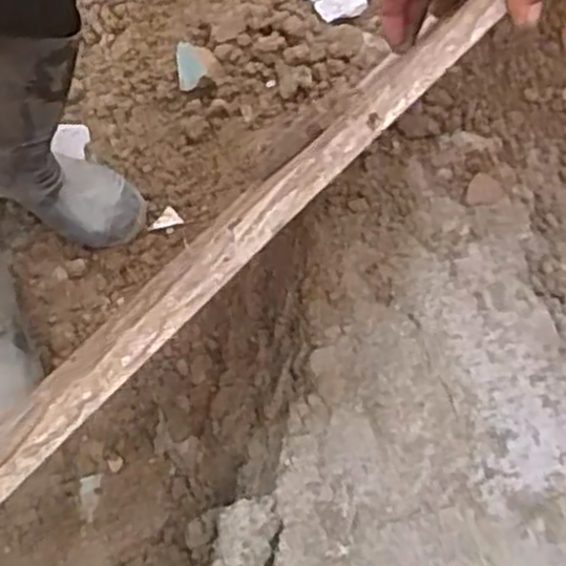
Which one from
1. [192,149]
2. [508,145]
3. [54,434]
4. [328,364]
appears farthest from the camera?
[192,149]

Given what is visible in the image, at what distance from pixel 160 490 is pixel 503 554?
1.122 ft

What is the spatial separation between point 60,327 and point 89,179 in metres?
0.186

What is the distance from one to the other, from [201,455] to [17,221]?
399mm

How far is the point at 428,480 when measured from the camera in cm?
67.2

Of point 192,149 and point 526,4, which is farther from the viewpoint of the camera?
point 192,149

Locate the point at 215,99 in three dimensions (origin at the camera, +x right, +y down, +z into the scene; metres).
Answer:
(-0.082, -0.223, 0.934)

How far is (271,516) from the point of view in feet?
2.211

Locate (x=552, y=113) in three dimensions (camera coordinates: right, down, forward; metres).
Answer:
(0.280, -0.181, 0.863)

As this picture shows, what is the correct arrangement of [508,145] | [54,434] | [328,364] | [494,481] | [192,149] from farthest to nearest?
[192,149], [508,145], [328,364], [494,481], [54,434]

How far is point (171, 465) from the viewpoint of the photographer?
838 mm

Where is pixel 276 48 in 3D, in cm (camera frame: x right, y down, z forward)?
(-0.8, -26.9, 89.0)

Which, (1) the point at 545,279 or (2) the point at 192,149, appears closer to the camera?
(1) the point at 545,279

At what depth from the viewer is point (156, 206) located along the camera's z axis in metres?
0.970

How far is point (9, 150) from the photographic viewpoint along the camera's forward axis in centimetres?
83.0

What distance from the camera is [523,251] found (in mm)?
778

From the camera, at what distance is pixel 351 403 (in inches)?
28.01

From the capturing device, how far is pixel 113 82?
1.025 meters

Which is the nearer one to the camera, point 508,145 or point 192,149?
point 508,145

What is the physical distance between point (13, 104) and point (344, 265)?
0.364m

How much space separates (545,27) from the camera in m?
0.886

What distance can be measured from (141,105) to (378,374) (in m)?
0.496

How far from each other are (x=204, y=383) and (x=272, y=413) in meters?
0.148
